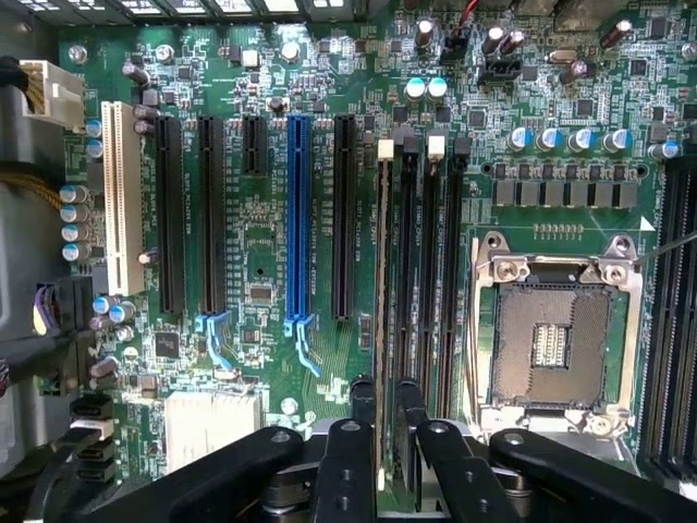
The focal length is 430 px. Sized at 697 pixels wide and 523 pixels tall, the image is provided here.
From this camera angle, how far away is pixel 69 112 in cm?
19.0

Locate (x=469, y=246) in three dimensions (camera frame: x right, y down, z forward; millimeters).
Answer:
(55, -9, 194)

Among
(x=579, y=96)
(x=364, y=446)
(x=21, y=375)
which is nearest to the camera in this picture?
(x=364, y=446)

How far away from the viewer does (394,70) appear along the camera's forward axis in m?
0.189

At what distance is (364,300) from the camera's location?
20.1 centimetres

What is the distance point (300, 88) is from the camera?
19.3cm

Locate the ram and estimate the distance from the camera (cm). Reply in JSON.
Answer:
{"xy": [381, 305], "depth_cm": 19.8}

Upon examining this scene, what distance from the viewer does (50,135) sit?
198 millimetres

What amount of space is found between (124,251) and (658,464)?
26.0 cm

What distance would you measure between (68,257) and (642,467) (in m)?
0.285

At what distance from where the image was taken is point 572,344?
0.637 feet

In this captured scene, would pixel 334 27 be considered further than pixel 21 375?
Yes

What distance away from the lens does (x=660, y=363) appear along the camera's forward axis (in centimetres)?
19.2

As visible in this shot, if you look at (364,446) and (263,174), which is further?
(263,174)

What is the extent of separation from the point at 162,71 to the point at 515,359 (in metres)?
0.210

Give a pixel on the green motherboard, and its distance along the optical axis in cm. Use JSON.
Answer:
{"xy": [261, 240], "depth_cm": 20.2}

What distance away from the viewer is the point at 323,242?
7.85 inches

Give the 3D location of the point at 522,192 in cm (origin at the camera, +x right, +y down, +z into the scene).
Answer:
(7.5, -3.2, 18.5)

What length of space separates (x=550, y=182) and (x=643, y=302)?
70 mm
